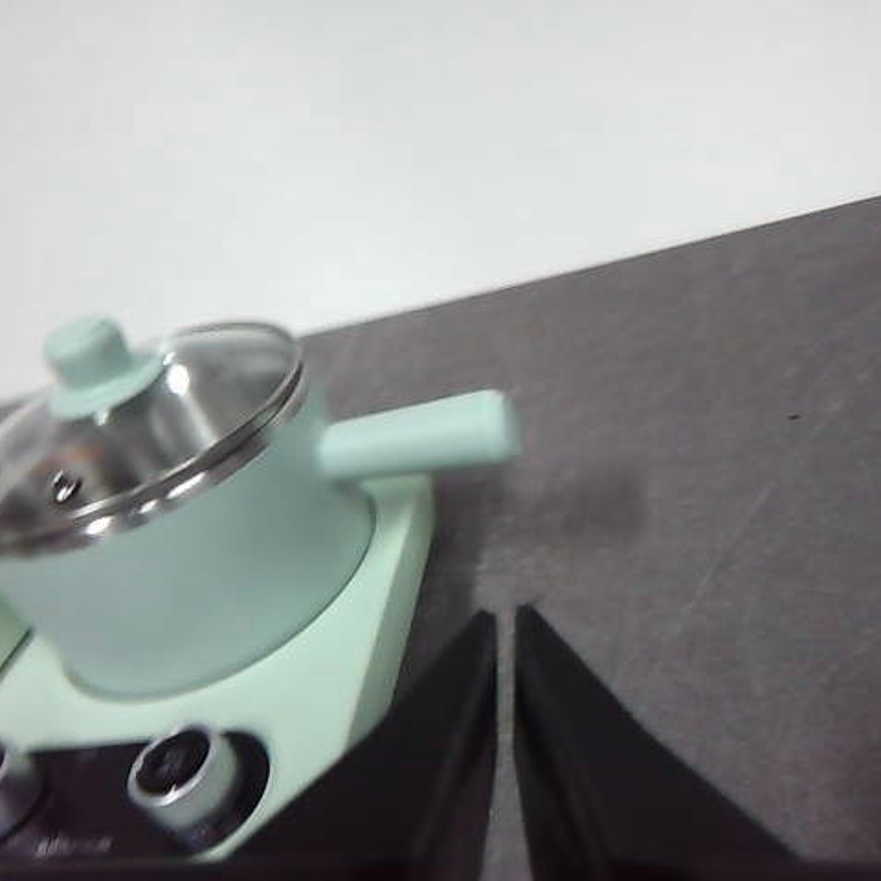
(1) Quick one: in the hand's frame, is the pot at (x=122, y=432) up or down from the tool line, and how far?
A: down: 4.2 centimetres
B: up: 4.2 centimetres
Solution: A
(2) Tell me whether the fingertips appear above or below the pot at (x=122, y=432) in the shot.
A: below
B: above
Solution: A
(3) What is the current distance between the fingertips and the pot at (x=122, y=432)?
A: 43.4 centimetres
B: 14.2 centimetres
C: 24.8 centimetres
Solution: C
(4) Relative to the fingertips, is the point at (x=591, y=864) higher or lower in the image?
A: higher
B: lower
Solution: B
